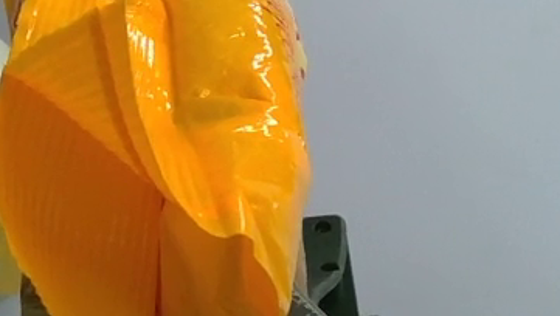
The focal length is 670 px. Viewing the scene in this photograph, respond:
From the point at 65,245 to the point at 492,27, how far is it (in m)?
0.818

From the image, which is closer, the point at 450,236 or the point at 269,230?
the point at 269,230

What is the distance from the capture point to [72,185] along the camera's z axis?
7.9 cm

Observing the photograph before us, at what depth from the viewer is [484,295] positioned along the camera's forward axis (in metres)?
0.821

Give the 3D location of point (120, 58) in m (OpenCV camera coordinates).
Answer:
(-0.019, -0.012, 0.077)

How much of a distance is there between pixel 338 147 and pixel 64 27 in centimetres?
75.4

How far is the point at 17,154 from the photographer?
7.8 cm

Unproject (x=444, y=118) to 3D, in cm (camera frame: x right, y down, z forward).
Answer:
(20.0, -4.9, 82.5)

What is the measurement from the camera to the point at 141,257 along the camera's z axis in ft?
0.265

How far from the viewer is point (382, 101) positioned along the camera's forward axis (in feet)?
2.710

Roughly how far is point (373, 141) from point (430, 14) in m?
0.173

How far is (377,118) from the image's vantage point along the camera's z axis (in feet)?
2.708

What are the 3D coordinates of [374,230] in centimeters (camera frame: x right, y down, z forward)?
(11.4, 8.8, 82.3)

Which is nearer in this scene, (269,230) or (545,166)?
(269,230)

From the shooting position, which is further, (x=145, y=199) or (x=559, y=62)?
(x=559, y=62)

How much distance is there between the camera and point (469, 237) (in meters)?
0.822

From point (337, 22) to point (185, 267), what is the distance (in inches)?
30.58

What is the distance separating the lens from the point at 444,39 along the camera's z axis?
828 millimetres

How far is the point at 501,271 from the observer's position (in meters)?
0.822

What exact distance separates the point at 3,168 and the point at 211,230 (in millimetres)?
26

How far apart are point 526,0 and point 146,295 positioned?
0.838 m
